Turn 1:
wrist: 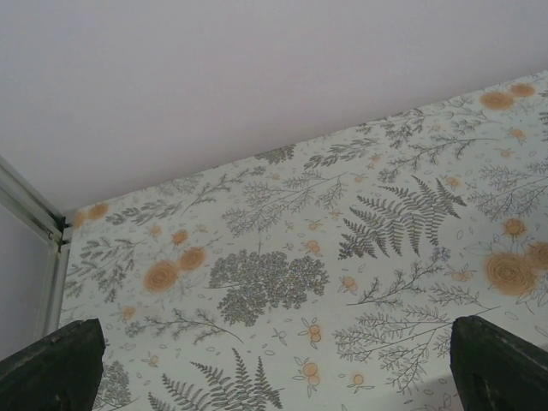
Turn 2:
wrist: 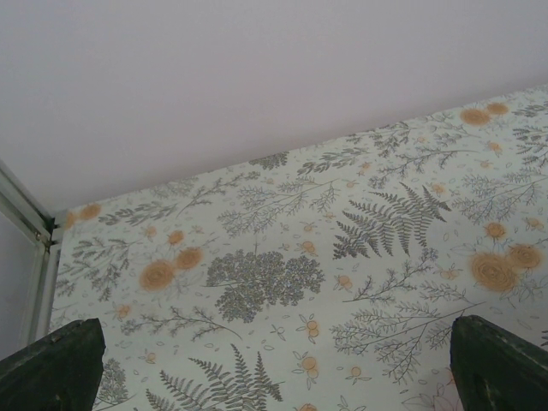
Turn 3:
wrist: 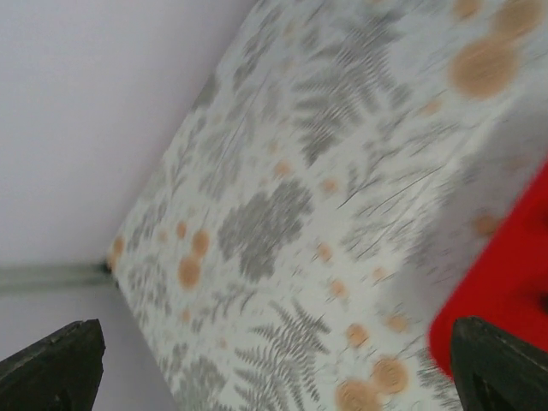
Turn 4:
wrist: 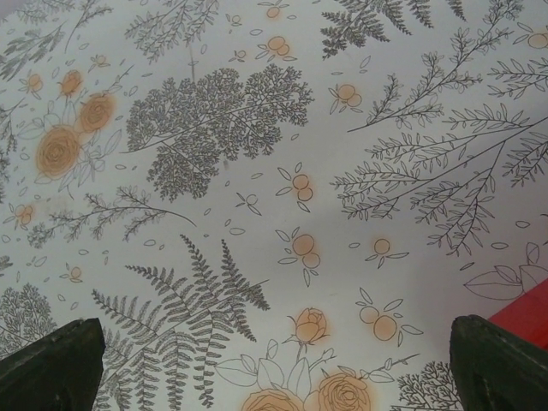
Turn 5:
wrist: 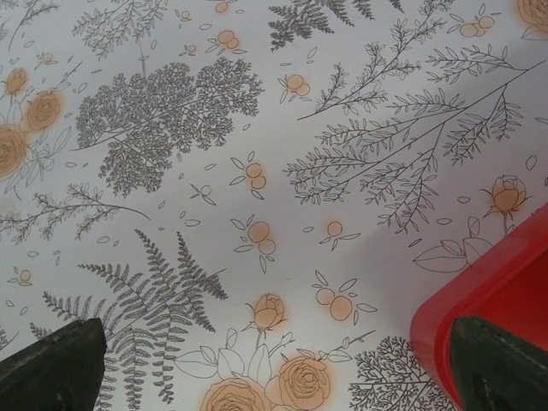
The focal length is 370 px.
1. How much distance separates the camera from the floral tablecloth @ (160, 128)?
23.9cm
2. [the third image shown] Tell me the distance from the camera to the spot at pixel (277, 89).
39.7cm
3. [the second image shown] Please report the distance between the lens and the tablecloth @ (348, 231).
43.8cm
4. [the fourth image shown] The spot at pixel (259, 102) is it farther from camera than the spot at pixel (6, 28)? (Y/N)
N
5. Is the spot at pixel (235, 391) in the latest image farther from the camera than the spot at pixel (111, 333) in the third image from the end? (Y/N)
N
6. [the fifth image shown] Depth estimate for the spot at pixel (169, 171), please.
23.1cm
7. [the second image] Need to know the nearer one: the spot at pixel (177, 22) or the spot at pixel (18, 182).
the spot at pixel (177, 22)
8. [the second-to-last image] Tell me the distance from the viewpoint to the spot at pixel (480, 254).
18.8cm
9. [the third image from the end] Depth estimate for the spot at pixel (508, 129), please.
27.0cm
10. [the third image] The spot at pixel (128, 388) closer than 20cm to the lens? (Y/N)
N
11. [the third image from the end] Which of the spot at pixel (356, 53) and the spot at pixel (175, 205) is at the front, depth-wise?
the spot at pixel (356, 53)
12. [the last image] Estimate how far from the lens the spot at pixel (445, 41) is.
21.7cm
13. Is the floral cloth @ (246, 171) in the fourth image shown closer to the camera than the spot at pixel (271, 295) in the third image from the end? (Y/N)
Y
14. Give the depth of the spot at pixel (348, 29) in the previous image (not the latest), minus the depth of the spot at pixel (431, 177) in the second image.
-24.7cm
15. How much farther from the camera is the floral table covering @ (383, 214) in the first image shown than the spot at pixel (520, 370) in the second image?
35.6cm
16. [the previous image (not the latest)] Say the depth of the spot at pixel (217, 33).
25.6cm
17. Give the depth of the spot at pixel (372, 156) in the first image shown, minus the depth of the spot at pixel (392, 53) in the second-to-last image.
26.1cm
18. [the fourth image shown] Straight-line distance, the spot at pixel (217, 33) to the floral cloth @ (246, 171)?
10.5cm
